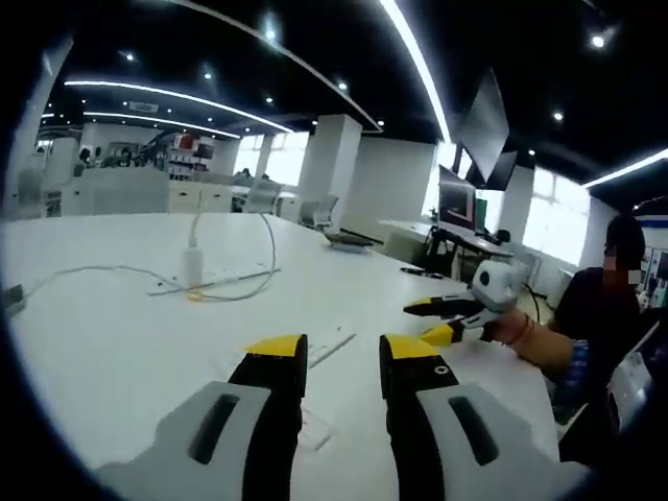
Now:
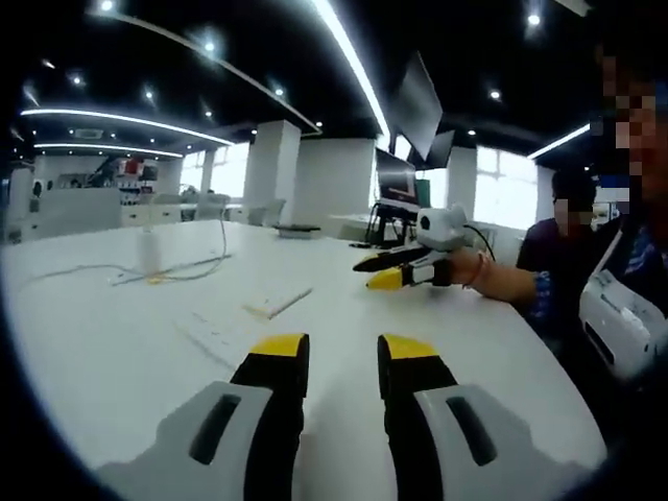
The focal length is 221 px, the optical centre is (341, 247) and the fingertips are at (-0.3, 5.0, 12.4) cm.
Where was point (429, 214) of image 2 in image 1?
[490, 269]
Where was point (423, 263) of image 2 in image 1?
[474, 324]
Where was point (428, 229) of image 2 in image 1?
[486, 285]
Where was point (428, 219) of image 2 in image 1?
[488, 275]
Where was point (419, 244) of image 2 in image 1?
[472, 296]
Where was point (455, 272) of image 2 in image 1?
[500, 331]
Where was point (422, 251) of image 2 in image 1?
[474, 305]
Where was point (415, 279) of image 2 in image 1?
[464, 338]
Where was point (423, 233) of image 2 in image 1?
[480, 287]
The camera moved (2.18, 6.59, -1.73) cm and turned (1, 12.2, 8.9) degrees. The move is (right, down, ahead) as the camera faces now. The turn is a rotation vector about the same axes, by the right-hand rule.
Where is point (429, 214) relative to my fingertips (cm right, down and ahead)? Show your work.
In image 1: (490, 269)
Lens distortion: too large to triangulate
Depth: about 28.3 cm
Right of the camera: about 12.1 cm
Down from the camera: about -4.5 cm
From the fingertips = (right, down, depth) - fingertips = (12.1, -4.5, 28.3) - (-0.3, 5.0, 12.4) = (12.4, -9.5, 15.9) cm
Between the fingers? no
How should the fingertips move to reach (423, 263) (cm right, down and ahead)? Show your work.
In image 1: (474, 324)
Lens distortion: too large to triangulate
Depth: about 26.8 cm
Right of the camera: about 10.5 cm
Down from the camera: about 2.0 cm
From the fingertips = (right, down, depth) - fingertips = (10.5, 2.0, 26.8) - (-0.3, 5.0, 12.4) = (10.8, -3.0, 14.4) cm
Between the fingers? no
